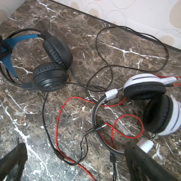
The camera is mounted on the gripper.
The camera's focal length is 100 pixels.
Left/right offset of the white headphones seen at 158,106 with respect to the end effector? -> right: 19.9 cm
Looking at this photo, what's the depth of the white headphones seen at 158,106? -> 24.2 cm
